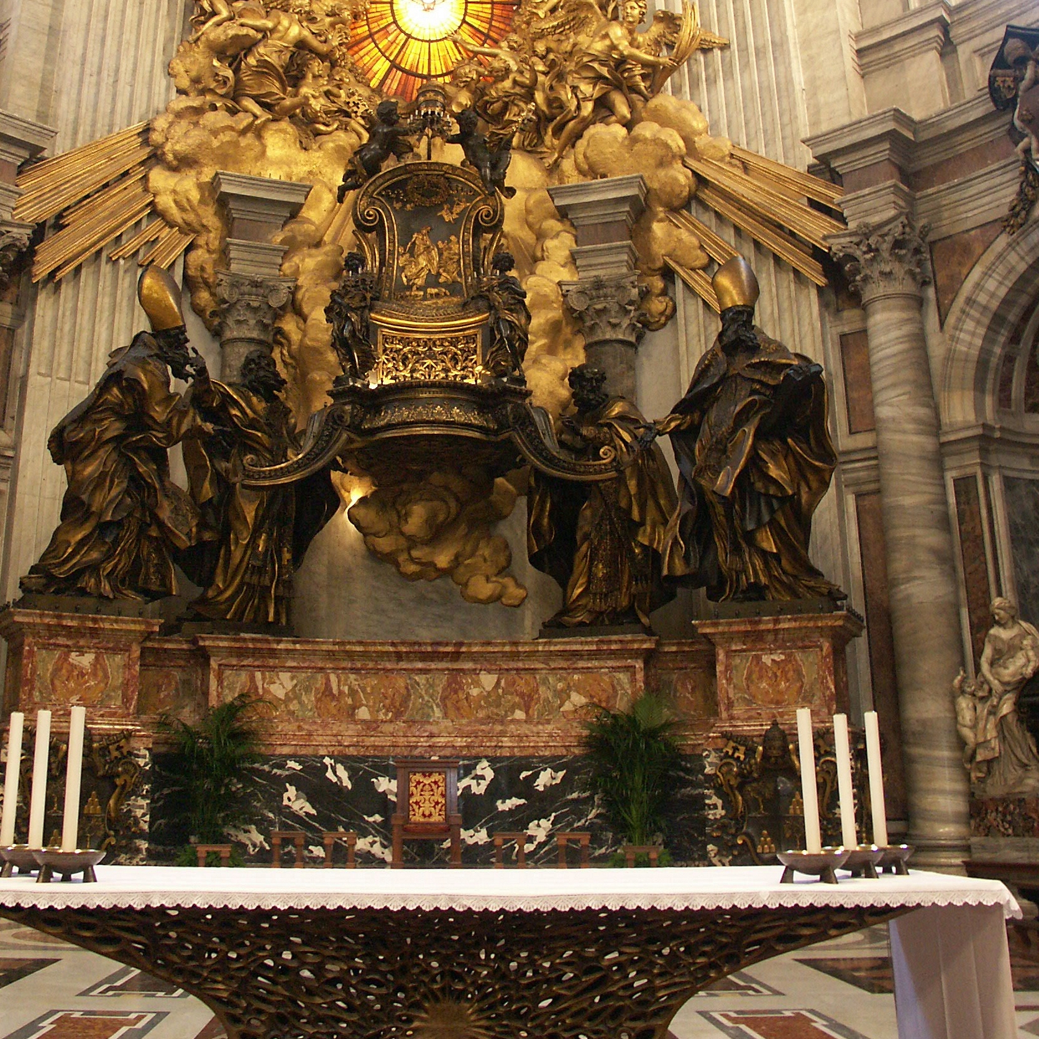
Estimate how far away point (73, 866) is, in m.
4.021
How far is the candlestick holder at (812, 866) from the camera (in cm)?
407.5
